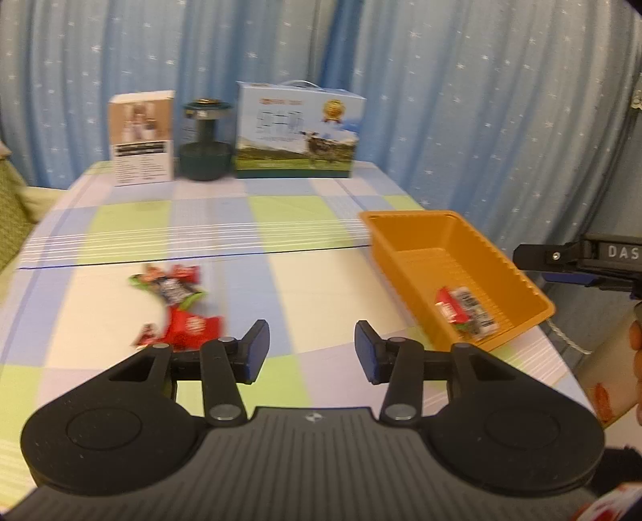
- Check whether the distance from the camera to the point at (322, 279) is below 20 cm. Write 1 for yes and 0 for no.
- 0
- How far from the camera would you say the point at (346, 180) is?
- Close to 70.3 cm.
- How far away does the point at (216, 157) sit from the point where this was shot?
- 57.3 cm or so.
